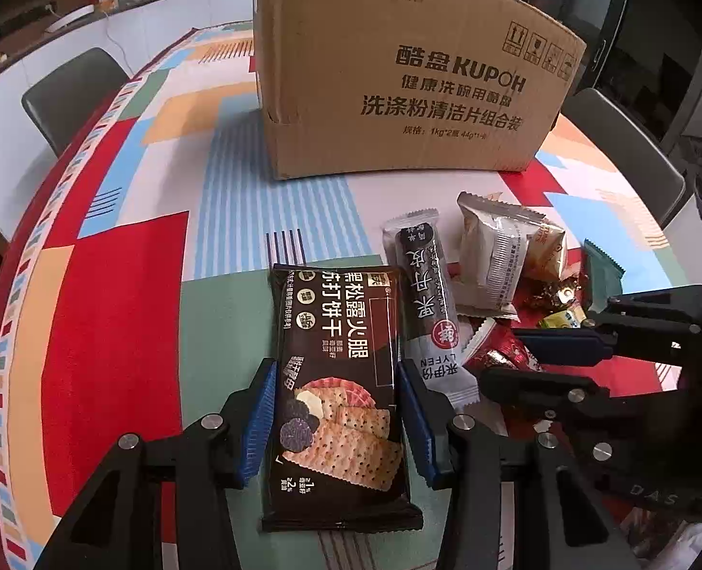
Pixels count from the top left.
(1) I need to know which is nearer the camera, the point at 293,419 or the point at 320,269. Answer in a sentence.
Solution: I'd say the point at 293,419.
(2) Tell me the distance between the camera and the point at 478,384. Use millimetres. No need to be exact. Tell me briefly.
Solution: 116 millimeters from the camera.
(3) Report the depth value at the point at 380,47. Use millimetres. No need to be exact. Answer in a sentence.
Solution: The point at 380,47 sits about 115 millimeters away.
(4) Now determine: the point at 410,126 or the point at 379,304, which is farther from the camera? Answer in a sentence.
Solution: The point at 410,126 lies farther out.
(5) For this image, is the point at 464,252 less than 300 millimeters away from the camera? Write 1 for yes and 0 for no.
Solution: 1
